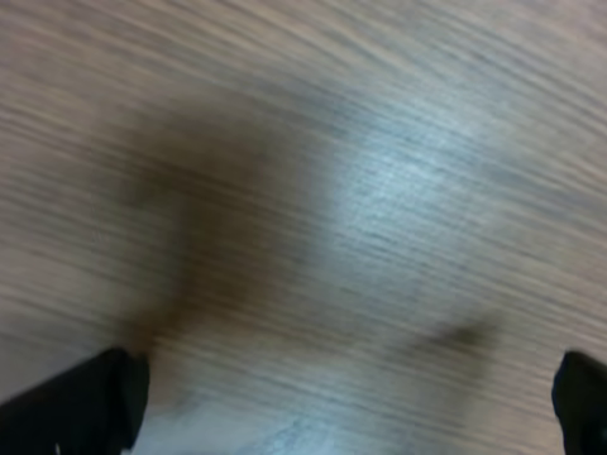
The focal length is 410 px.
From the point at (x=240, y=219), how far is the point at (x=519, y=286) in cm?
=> 8.3 cm
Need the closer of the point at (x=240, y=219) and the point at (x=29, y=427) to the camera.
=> the point at (x=29, y=427)
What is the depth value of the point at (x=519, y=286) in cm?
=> 11.6 cm
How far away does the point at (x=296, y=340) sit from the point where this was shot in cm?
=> 11.6 cm
